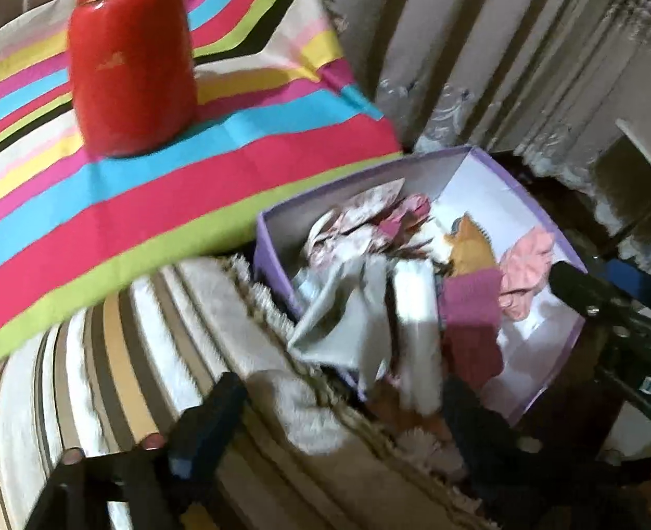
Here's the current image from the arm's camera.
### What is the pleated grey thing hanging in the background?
A curtain

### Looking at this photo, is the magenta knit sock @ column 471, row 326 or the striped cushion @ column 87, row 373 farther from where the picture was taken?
the magenta knit sock

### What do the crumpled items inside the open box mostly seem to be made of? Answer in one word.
Fabric

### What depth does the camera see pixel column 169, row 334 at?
14.6 cm

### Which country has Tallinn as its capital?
Estonia

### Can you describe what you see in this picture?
A purple-edged box of crumpled fabric pieces sits between a brown and cream striped cushion, a brightly striped cloth with a red container on it, and a grey curtain, with black gripper parts in view.

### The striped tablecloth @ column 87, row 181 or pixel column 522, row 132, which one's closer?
the striped tablecloth @ column 87, row 181

